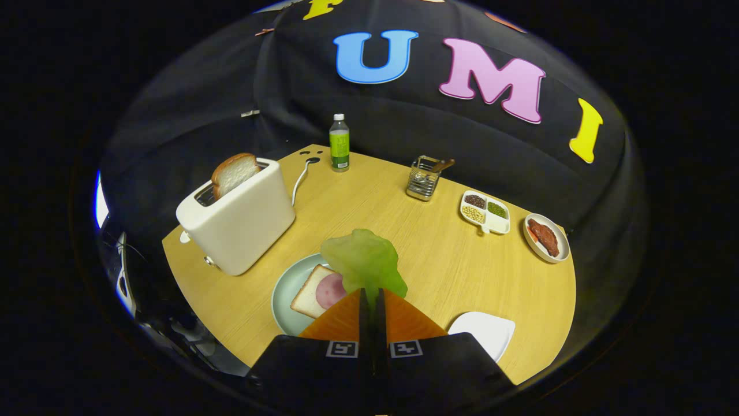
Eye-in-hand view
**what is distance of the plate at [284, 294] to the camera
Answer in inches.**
around 11 in

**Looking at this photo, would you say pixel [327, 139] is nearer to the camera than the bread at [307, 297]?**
no

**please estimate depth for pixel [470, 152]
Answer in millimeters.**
around 570 mm

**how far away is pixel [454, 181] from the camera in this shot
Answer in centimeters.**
around 67 cm

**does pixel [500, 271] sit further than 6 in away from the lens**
yes

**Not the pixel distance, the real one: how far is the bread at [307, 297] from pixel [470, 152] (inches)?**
around 26 in

